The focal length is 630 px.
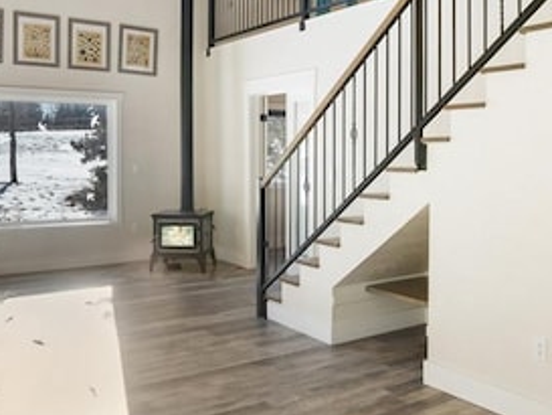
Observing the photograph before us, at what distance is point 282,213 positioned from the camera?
825 cm

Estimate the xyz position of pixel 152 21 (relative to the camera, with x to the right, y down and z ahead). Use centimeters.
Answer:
(-151, -232, 780)

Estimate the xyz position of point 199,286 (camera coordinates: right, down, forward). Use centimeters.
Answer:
(-73, 75, 656)

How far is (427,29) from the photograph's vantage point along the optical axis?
4.63 metres

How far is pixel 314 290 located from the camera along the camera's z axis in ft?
15.4

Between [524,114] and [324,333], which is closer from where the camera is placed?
[524,114]

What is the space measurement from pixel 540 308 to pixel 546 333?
115 mm

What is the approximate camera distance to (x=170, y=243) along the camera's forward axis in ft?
24.1

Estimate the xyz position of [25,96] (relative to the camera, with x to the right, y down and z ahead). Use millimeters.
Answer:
(-2758, -1269, 7285)

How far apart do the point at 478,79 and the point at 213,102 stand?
15.0 feet

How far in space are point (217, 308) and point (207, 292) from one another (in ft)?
2.16

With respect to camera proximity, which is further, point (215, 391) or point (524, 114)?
point (215, 391)

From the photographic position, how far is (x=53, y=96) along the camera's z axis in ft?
24.4

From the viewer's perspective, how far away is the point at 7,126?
7.34 metres

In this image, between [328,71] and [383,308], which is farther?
[328,71]

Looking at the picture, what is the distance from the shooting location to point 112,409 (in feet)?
11.8

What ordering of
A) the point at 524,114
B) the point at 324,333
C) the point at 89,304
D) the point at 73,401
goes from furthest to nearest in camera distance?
the point at 89,304
the point at 324,333
the point at 73,401
the point at 524,114

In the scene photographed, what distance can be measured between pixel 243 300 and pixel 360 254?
78.0 inches

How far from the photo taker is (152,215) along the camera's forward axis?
7.48 metres

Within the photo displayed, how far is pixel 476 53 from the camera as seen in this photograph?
4287 millimetres

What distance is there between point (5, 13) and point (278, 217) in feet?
12.9

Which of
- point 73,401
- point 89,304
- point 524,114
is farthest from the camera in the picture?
point 89,304

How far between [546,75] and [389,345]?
7.65ft
